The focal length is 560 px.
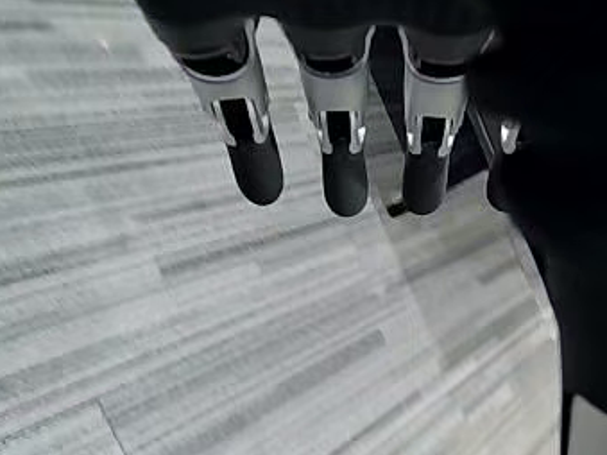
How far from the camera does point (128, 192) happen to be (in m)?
0.72

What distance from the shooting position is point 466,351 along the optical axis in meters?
0.96

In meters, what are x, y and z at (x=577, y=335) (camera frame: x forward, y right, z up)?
(0.067, 0.036, -0.014)

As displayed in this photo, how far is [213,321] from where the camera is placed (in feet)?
2.33

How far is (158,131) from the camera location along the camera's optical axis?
2.528 ft

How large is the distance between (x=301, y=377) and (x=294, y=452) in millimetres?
101

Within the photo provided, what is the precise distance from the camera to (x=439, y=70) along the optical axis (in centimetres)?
13.8

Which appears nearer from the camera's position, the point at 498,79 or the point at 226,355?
the point at 498,79

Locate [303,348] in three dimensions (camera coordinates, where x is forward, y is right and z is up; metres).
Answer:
(0.770, -0.002, -0.166)

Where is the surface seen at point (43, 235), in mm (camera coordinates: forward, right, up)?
(643, -258, -14)

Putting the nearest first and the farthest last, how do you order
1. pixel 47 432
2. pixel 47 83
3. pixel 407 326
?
1. pixel 47 432
2. pixel 47 83
3. pixel 407 326

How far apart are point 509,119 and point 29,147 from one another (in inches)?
26.72

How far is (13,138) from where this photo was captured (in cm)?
66.8

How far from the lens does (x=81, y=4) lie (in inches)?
30.68

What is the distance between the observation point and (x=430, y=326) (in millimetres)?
932

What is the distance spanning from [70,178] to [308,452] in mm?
422

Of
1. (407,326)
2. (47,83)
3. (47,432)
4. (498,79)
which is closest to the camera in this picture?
(498,79)

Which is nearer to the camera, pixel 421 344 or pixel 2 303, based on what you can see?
pixel 2 303

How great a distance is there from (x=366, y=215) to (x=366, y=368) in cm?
25.8

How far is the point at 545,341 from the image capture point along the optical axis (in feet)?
3.69

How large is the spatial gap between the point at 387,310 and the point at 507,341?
32.7 centimetres

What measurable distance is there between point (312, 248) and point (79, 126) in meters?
0.32
